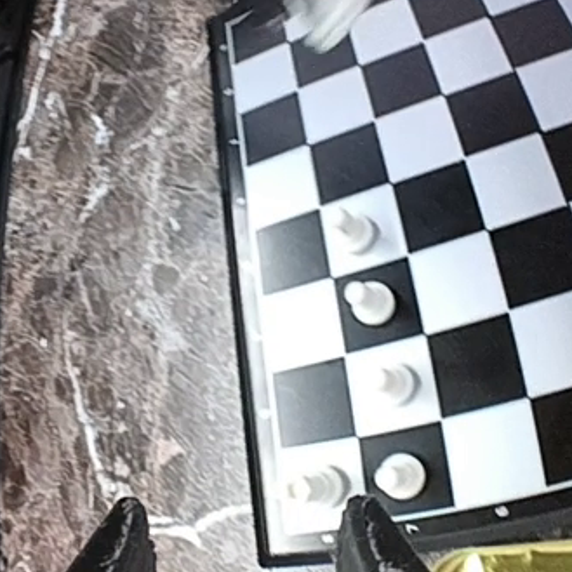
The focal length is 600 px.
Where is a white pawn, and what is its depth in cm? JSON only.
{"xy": [372, 303], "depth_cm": 21.3}
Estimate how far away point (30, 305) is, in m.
0.338
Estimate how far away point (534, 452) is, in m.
0.171
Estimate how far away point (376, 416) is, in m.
0.203
